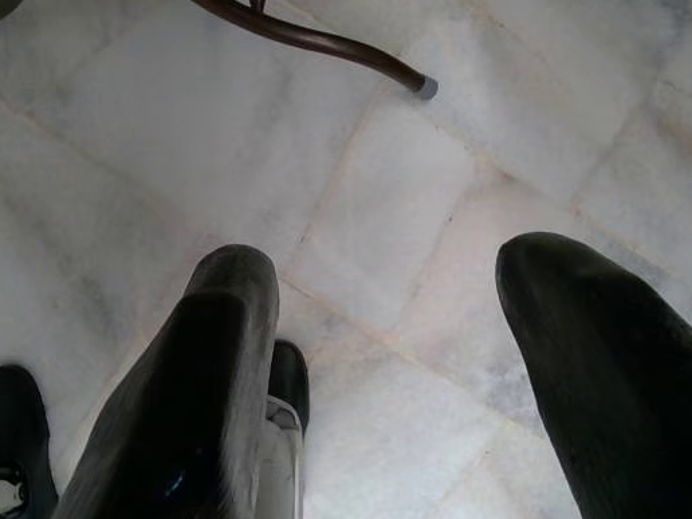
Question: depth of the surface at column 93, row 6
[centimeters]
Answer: 64.6 cm

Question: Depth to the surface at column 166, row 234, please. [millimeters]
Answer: 641 mm

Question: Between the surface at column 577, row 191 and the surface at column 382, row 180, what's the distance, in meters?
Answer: 0.240 m

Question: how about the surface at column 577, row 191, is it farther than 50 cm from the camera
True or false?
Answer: True

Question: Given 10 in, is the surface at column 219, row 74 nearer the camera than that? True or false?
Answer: False

